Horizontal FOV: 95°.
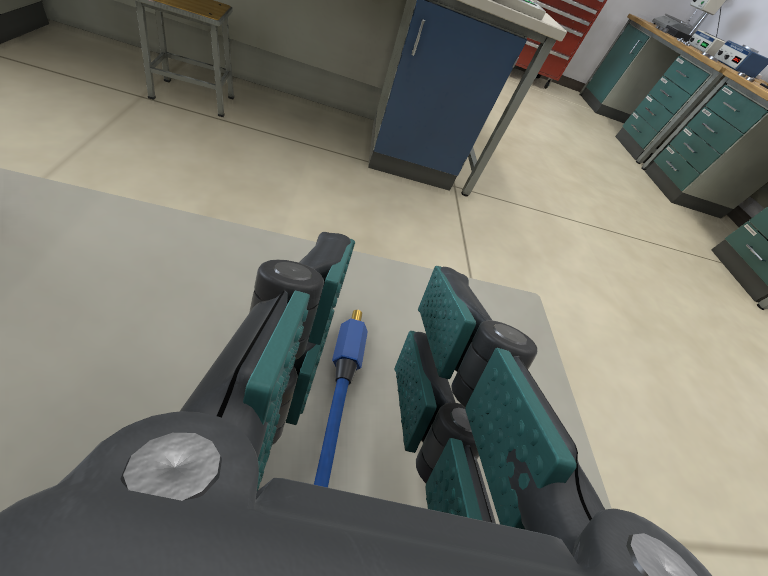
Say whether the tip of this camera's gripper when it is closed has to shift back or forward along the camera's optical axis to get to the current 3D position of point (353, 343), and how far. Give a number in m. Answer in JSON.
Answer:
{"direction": "forward", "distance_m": 0.060}

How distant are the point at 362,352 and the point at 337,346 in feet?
0.045

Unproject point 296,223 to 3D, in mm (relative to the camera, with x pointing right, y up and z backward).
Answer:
(-352, 259, -1426)

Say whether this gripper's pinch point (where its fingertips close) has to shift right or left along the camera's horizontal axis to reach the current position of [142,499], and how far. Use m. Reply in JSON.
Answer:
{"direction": "left", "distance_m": 0.018}

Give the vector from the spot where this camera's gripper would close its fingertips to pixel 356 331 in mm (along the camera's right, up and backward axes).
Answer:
(-12, -9, -66)

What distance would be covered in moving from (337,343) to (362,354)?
0.049 ft

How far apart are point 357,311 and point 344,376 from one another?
4.5cm

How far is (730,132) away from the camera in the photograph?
2457 millimetres

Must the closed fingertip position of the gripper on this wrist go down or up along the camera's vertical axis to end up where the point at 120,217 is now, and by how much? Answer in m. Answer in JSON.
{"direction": "up", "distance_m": 0.058}

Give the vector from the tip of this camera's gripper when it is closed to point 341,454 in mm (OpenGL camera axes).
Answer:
(-17, -63, -38)

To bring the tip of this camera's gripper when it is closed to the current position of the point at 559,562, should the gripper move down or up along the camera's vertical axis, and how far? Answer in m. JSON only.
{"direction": "down", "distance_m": 0.017}

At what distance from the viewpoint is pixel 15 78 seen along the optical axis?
58.87 inches

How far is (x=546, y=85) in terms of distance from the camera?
12.690 feet

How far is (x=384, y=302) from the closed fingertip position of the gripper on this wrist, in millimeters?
104

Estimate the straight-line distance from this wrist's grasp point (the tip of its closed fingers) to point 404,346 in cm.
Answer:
2.4

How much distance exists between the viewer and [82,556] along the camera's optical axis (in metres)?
0.025

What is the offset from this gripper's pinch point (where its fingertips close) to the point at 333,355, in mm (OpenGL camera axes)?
(-24, -20, -59)

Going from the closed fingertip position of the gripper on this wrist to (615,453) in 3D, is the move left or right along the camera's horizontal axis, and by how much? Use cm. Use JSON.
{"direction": "right", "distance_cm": 76.5}

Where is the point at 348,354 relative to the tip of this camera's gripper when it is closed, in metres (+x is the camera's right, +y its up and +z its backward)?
(-0.015, -0.019, -0.054)

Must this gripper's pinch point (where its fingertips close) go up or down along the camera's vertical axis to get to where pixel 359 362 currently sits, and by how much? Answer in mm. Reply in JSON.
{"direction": "down", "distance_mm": 24}
